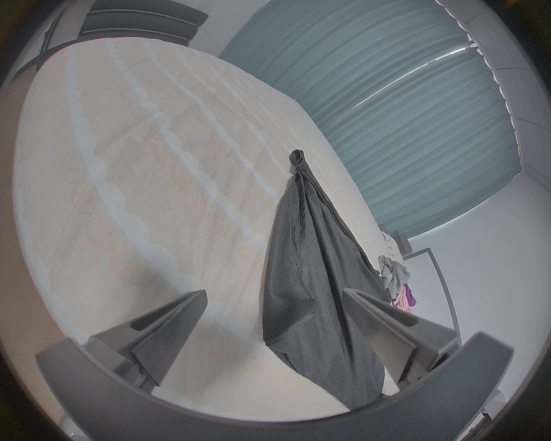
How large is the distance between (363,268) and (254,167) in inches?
14.49

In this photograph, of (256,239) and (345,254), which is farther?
(345,254)

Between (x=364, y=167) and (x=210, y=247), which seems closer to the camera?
(x=210, y=247)

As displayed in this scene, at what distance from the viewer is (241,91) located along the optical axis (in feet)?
0.964

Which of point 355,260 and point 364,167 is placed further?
point 364,167

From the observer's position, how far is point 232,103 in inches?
9.15

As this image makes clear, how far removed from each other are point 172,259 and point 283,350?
0.119 m

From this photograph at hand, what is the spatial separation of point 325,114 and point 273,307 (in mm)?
1681

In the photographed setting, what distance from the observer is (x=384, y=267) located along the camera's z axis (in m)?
0.598

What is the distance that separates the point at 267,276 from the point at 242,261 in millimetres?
29

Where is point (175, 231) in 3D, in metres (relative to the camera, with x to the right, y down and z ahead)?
(-0.073, 0.008, 0.096)

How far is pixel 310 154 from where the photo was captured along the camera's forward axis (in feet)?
1.447

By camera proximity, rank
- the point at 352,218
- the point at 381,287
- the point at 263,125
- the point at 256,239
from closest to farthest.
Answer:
the point at 256,239 < the point at 263,125 < the point at 381,287 < the point at 352,218

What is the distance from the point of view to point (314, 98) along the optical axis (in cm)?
120.4

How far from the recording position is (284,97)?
741mm

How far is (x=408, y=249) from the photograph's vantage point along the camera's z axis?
1381 mm

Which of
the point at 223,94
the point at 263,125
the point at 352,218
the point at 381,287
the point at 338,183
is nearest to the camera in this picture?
the point at 223,94

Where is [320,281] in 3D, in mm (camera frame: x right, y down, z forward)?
(63, 85, 194)

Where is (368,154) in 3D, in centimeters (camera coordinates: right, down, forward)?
(95.1, -67.5, 129.3)

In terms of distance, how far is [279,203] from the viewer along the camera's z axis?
0.675 ft

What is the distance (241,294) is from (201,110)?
23.0 centimetres

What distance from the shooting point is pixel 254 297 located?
0.393 ft

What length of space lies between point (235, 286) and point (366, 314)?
0.095 metres
